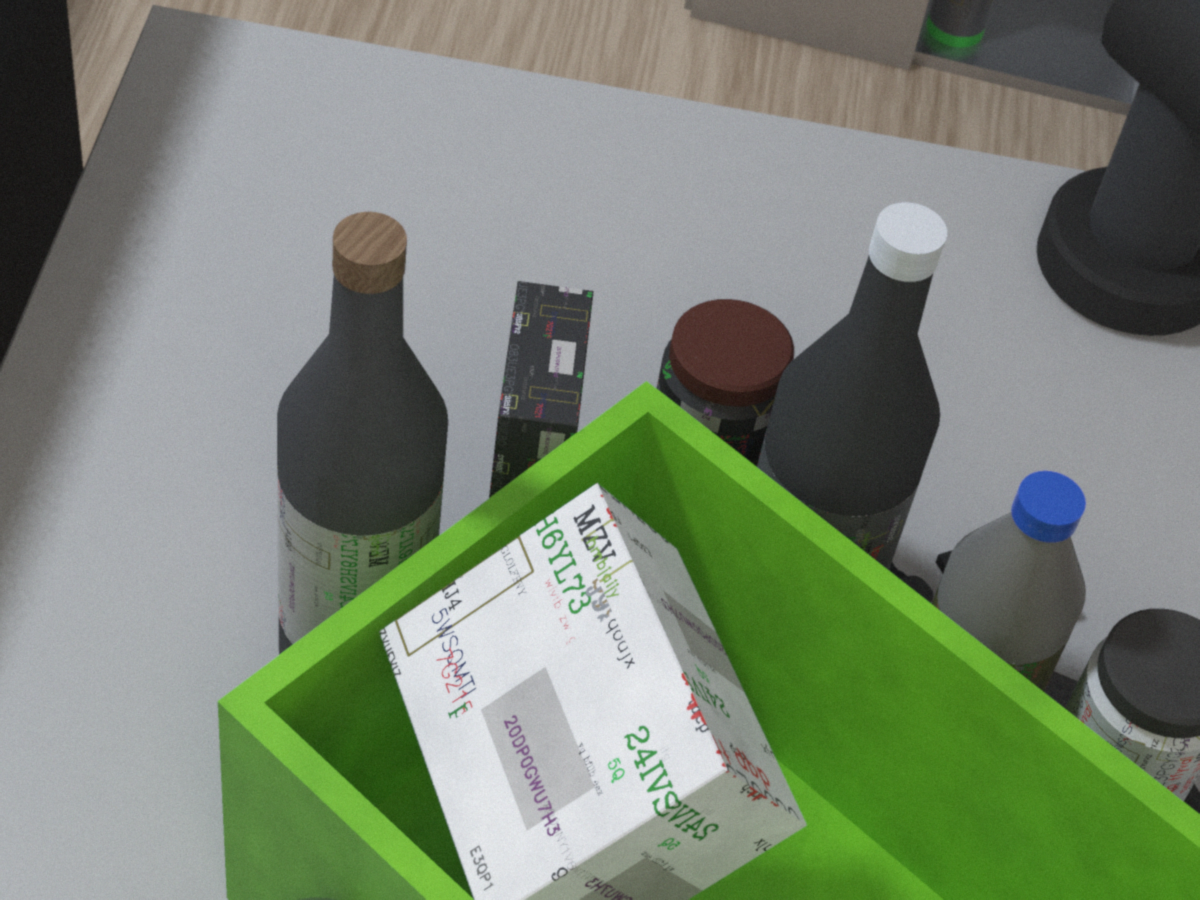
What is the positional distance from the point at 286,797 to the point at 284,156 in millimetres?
547

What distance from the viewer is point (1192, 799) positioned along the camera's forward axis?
1.134m

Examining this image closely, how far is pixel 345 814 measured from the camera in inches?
35.31

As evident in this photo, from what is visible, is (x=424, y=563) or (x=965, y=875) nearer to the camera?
(x=424, y=563)

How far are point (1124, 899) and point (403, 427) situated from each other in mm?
375

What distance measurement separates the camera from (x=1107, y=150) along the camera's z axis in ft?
8.188

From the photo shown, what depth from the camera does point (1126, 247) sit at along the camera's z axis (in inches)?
52.28

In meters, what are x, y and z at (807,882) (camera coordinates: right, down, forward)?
(0.100, 0.208, 1.089)

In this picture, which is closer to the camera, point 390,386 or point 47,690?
point 390,386

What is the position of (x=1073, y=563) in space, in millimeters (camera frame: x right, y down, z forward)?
(213, 51, 1016)

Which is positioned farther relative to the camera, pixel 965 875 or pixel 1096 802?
pixel 965 875

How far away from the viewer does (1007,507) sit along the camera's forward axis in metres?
1.254

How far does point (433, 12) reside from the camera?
8.271 feet

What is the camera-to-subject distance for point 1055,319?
134.9cm

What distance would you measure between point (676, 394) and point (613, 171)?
1.060 feet

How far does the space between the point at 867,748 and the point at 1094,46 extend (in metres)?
1.684

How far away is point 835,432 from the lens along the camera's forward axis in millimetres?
1012

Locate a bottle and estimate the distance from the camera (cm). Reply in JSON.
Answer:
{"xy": [356, 439], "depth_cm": 97.1}
